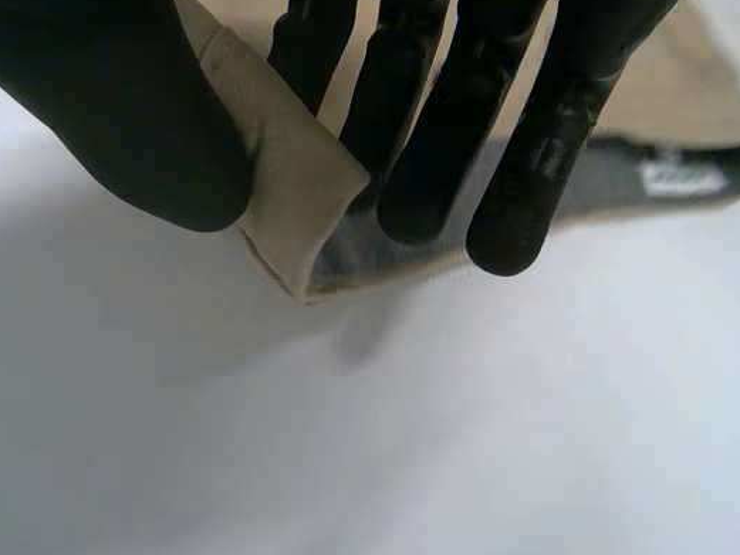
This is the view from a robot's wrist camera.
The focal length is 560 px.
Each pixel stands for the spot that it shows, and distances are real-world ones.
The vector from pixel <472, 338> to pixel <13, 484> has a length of 143 mm.
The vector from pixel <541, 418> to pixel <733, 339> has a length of 146 mm.
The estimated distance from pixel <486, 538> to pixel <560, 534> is 31 mm.
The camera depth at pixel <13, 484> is 122 mm.
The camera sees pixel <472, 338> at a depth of 202 mm.
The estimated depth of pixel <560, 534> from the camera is 193 mm.
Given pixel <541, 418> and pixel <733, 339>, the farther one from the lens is pixel <733, 339>.
